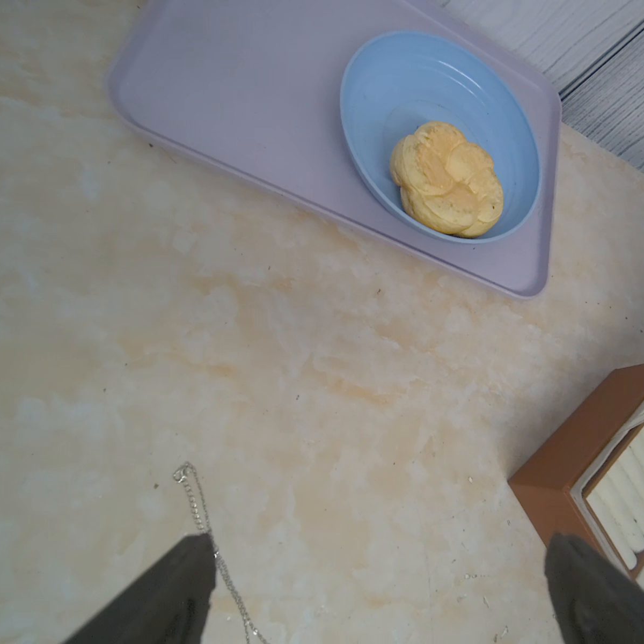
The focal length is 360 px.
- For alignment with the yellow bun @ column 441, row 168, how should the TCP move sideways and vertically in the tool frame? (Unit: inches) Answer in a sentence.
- Slide 2.3 in to the right and 2.9 in up.
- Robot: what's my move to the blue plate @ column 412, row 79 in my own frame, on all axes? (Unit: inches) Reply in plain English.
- 1.6 in to the right, 5.5 in up and 13.3 in forward from the fingertips.
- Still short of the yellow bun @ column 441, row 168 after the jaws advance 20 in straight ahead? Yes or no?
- no
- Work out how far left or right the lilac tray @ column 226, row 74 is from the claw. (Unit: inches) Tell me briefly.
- Around 4.4 in to the left.
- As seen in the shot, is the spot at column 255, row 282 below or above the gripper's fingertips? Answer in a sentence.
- In the shot, the spot at column 255, row 282 is above the gripper's fingertips.
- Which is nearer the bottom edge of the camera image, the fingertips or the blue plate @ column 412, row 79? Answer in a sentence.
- The fingertips are nearer the bottom of the camera image than the blue plate @ column 412, row 79.
